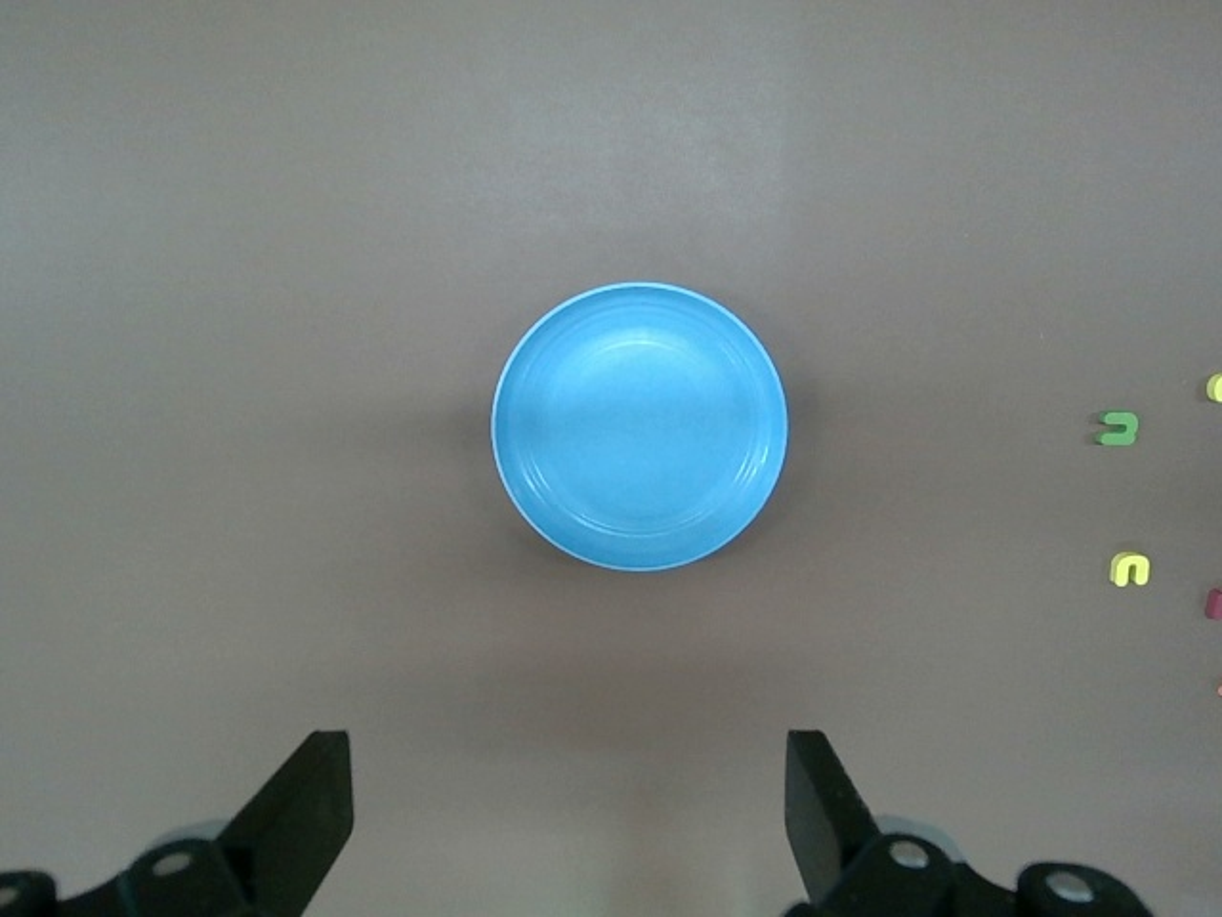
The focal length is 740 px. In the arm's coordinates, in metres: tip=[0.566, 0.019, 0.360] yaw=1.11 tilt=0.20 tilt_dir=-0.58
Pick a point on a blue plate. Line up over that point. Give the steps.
Blue plate: at (640, 428)
Where the gripper would land: (613, 407)
Offset right in the image ≈ 0.018 m
Offset up in the image ≈ -0.016 m
Image right, in the arm's axes = (cos(yaw), sin(yaw)) = (cos(1.11), sin(1.11)) = (0.445, 0.896)
Image up, in the arm's axes = (-sin(yaw), cos(yaw)) = (-0.896, 0.445)
Move = offset right × image right + offset up × image up = 0.018 × (0.445, 0.896) + (-0.016) × (-0.896, 0.445) = (0.022, 0.009) m
New position = tip + move = (0.566, 0.019) + (0.022, 0.009) = (0.588, 0.028) m
Distance to move = √(0.022² + 0.009²) = 0.024 m
Lined up to begin with (within 0.02 m)? 0.024 ≥ 0.02, so no
